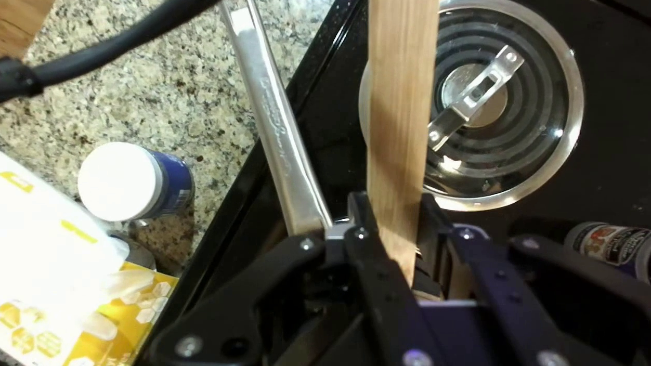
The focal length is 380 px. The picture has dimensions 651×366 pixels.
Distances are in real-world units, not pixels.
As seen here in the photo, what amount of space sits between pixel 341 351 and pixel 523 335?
0.037m

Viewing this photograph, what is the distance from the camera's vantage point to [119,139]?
0.401 m

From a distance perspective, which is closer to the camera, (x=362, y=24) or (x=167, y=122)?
(x=362, y=24)

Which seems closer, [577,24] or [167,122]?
[577,24]

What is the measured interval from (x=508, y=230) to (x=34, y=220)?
0.419 metres

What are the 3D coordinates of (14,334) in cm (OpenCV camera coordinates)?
(-27.4, 13.3, 33.7)

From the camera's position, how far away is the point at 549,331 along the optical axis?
77 millimetres

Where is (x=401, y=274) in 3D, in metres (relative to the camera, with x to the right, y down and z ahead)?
(0.020, 0.024, 0.100)

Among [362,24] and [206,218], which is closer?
[362,24]

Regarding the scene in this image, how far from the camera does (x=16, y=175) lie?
1.182ft

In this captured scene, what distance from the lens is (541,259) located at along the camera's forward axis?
0.115 meters

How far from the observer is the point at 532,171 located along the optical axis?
1.022 ft

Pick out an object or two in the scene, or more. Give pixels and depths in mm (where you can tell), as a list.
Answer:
- stick (402, 99): 138 mm
- round glass lid (505, 110)

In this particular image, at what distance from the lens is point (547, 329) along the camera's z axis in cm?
7.8

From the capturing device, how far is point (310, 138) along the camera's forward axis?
13.18 inches

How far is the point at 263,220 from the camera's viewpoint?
334 mm

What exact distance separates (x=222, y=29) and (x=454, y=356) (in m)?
0.397

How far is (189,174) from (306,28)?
0.629ft
